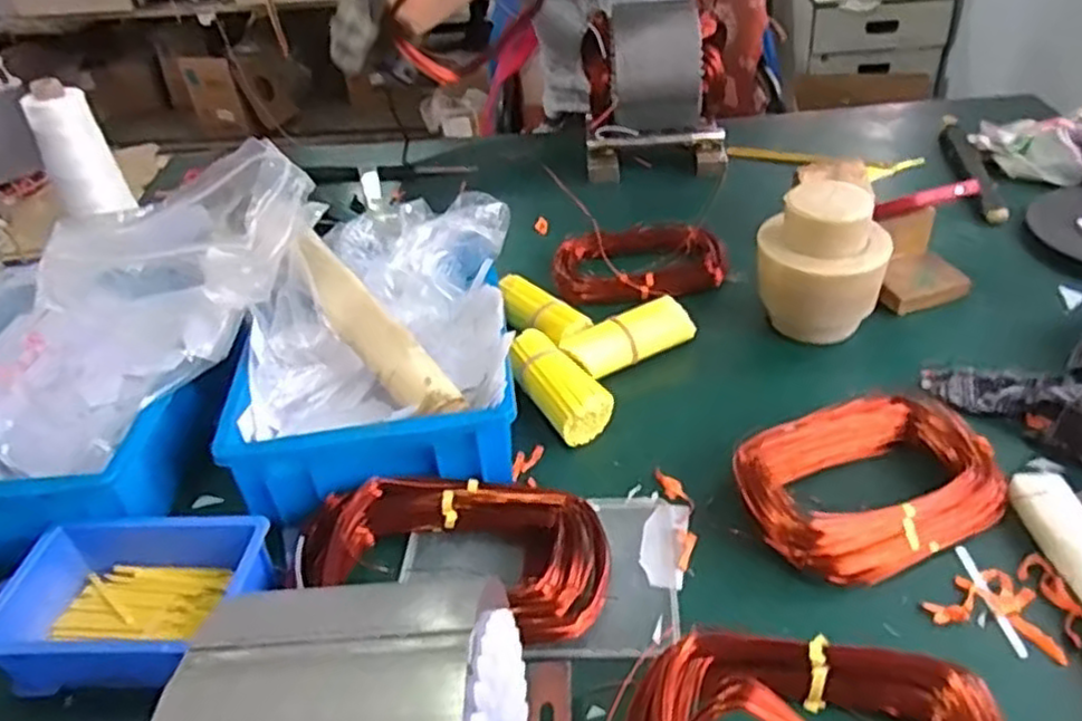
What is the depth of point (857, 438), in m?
0.52
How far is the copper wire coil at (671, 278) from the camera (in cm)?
79.8
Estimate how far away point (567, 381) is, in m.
0.62
